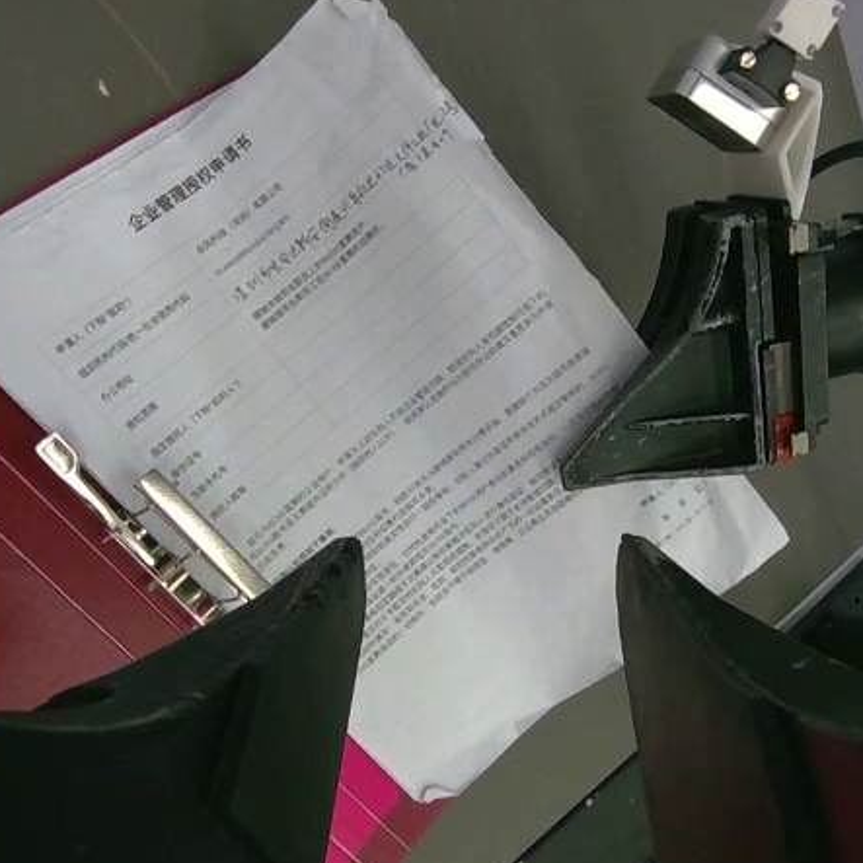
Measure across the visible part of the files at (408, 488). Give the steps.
Real span: about 33.6 cm
Edges: (137, 138), (569, 696)
Span in pixels = sqrt((569 - 137)^2 + (696 - 138)^2) = 706 px
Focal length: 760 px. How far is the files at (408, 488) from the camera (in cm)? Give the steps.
Depth = focal length * real span / span in pixels = 760 * 33.6 / 706 = 36.2 cm
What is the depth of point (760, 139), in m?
0.271
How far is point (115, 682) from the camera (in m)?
0.079
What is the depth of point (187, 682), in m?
0.078
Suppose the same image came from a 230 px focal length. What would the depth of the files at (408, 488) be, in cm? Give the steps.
Depth = focal length * real span / span in pixels = 230 * 33.6 / 706 = 10.9 cm
